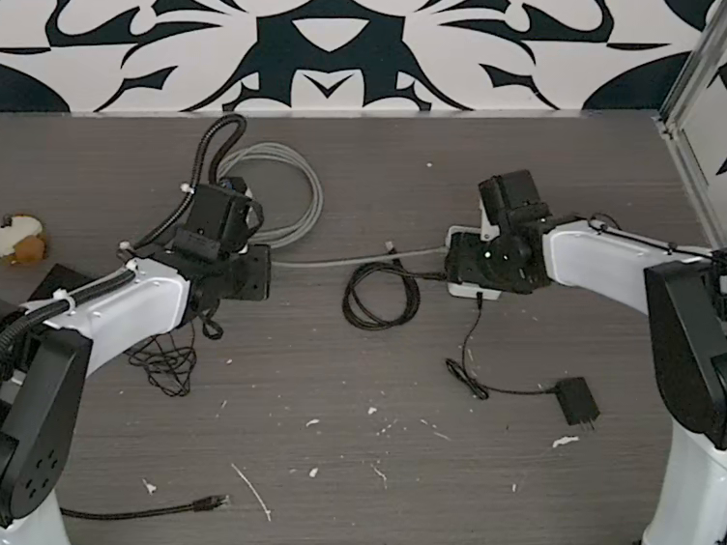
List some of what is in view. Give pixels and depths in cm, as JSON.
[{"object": "black ethernet cable", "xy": [212, 502], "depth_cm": 83.4}, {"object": "brown white round toy", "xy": [21, 241], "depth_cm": 104.4}]
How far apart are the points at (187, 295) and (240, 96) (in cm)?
64.0
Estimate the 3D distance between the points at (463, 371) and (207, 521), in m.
0.361
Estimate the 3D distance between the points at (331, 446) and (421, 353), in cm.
17.2
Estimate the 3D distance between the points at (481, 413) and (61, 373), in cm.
59.7
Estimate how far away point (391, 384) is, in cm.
94.0
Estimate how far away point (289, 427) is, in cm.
90.6
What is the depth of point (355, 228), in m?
1.090
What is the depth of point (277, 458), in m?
0.880
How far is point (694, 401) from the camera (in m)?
0.539
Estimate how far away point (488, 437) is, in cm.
89.6
